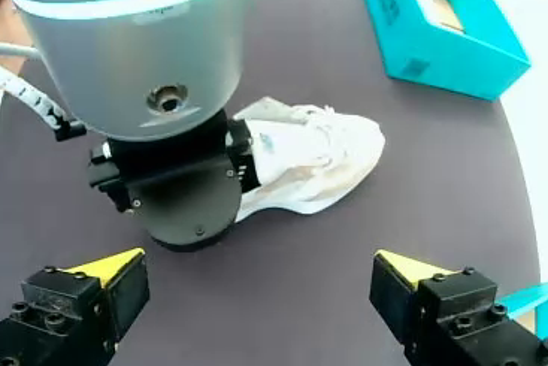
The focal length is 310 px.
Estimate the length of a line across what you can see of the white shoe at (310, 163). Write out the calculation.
Real size ~ 12.8 cm
Edges: (310, 106), (310, 212)
Apparent size = 212 - 106 = 106 px
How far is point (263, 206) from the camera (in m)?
0.361
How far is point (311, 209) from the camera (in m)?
0.379
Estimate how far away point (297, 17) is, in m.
0.556
